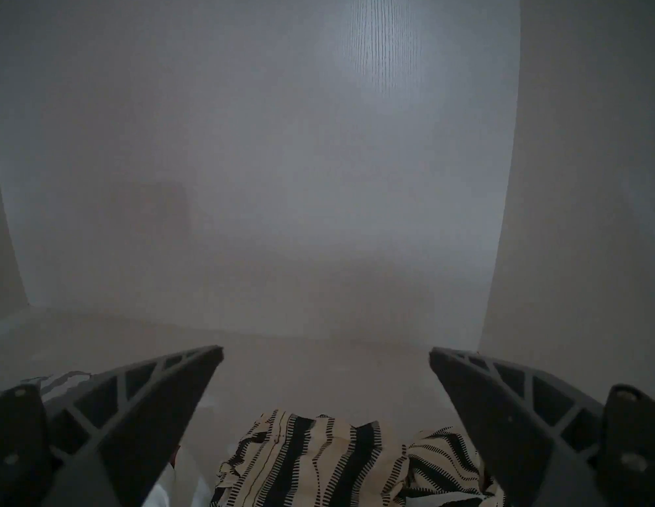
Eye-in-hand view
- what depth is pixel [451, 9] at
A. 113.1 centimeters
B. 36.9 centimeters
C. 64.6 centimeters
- B. 36.9 centimeters
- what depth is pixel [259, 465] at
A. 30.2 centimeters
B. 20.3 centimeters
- B. 20.3 centimeters
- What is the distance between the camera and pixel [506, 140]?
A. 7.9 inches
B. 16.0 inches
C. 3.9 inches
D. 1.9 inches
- B. 16.0 inches
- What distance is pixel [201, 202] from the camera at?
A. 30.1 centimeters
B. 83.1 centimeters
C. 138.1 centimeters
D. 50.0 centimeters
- D. 50.0 centimeters
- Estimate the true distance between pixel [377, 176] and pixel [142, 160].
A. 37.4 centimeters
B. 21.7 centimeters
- A. 37.4 centimeters
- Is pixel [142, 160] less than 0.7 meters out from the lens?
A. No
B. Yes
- B. Yes
